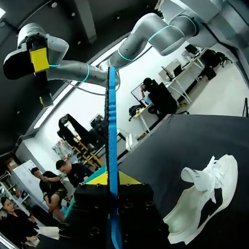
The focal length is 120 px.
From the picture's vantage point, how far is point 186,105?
2849mm

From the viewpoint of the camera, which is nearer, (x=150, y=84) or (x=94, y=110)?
(x=150, y=84)

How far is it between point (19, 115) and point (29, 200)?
102.08 inches

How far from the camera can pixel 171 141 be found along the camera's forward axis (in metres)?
0.66

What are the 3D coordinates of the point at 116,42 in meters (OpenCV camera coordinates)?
(-0.176, -2.347, 2.694)

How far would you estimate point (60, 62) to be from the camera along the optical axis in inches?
13.52

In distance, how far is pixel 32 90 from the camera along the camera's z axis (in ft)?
7.99

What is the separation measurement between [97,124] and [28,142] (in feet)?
7.91

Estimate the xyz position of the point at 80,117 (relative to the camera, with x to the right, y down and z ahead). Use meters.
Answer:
(-1.289, -0.230, 3.201)

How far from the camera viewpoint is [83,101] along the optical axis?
3180mm

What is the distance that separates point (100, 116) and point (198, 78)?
3766 mm

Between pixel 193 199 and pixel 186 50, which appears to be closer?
pixel 193 199

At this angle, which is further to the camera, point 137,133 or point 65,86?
point 137,133

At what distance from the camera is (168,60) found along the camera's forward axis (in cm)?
325.8

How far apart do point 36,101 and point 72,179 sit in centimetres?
259.9

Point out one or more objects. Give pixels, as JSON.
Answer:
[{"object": "insole", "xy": [111, 131]}]

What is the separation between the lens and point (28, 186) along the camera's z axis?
5.654 ft

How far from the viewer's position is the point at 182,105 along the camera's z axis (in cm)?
310.4
